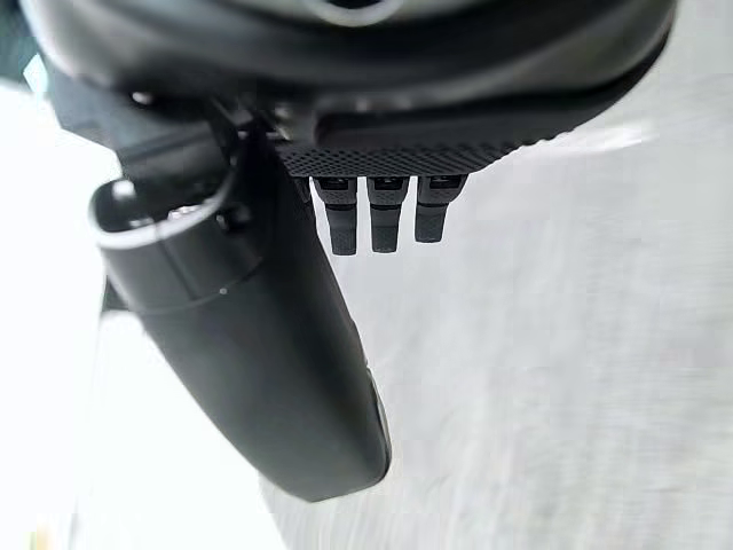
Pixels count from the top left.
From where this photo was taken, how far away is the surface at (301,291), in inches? Around 2.3 inches.
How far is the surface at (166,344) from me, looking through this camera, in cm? Around 5.5 centimeters.
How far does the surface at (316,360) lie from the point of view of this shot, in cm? Estimated at 6.3 centimeters.
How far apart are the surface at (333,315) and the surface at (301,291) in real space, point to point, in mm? Around 10 millimeters.
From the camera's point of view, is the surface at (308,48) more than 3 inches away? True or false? False
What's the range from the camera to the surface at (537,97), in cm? Roughly 5.1 centimeters from the viewpoint.
